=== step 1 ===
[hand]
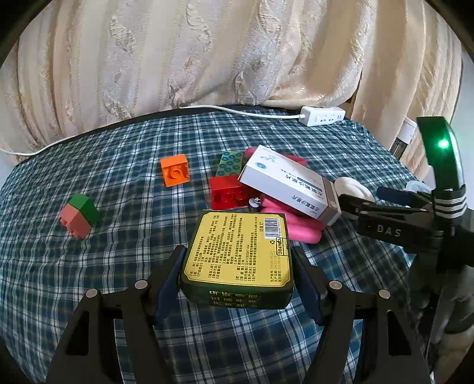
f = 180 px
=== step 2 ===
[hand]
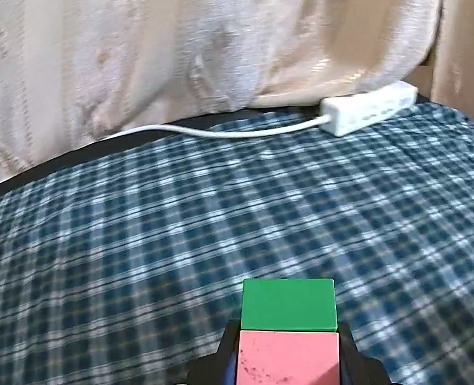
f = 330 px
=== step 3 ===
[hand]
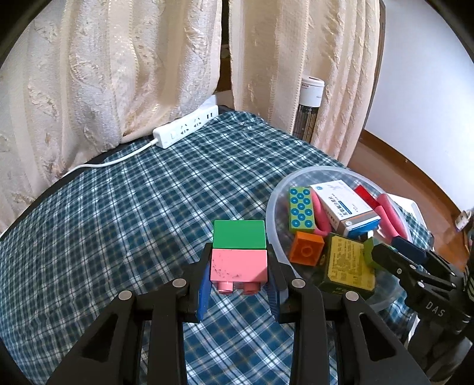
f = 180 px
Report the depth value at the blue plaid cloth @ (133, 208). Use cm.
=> Approx. 25.4 centimeters.
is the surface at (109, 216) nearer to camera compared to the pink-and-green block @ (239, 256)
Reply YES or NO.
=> NO.
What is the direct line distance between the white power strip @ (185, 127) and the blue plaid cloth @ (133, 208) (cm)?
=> Approx. 22.5 centimeters.
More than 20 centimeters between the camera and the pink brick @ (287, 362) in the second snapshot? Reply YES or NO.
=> NO.
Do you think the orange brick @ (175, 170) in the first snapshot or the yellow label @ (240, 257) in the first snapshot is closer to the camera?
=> The yellow label.
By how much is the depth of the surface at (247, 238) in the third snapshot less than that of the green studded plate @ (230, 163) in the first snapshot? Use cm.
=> 12.7 centimeters.
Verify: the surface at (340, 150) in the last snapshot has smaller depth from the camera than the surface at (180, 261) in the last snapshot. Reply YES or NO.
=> NO.
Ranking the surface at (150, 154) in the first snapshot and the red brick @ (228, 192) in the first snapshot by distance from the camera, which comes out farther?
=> The surface at (150, 154) in the first snapshot.
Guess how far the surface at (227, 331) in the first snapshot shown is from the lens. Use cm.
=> Approx. 11.4 centimeters.
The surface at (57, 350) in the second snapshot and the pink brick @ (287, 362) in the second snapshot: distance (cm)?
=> Approx. 19.5 centimeters.
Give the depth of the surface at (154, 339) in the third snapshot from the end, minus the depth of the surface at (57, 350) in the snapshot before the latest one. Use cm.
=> -15.3 centimeters.
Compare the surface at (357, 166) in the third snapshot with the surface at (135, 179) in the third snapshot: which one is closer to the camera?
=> The surface at (135, 179) in the third snapshot.
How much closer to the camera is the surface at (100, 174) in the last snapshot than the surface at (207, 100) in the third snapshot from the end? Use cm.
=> 8.6 centimeters.
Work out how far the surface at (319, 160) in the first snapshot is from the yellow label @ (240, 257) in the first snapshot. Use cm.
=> Approx. 25.3 centimeters.
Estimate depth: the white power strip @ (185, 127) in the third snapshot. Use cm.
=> Approx. 38.3 centimeters.
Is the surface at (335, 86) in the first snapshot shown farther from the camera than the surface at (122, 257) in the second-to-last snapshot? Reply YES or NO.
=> YES.
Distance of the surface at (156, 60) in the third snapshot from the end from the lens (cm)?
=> Approx. 28.2 centimeters.
